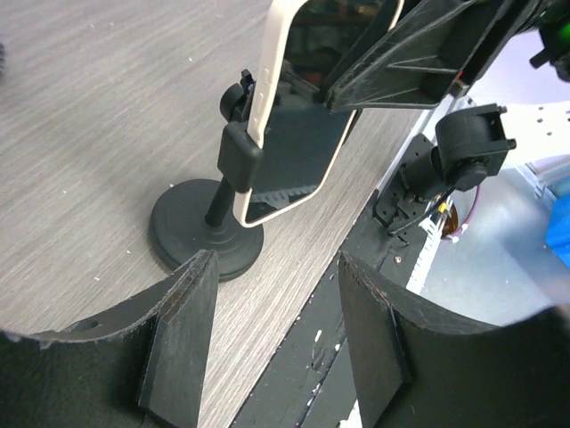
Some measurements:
In terms of distance to the camera, which is greater: the spot at pixel (102, 246) or the phone @ (294, 152)? That's the spot at pixel (102, 246).
In terms of distance to the camera, which is greater: the spot at pixel (329, 50) or the spot at pixel (24, 331)? That's the spot at pixel (24, 331).
In terms of distance to the camera, which is greater: the spot at pixel (121, 142) or the spot at pixel (285, 22)? That's the spot at pixel (121, 142).
